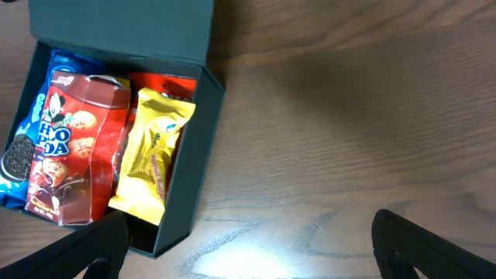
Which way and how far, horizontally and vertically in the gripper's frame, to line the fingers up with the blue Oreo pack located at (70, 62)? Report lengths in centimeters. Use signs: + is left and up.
(18.5, 3.5)
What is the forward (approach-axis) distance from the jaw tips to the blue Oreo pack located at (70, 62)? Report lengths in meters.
0.197
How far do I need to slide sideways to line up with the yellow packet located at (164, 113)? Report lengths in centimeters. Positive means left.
7.5
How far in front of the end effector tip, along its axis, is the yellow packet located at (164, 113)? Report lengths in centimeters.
14.8
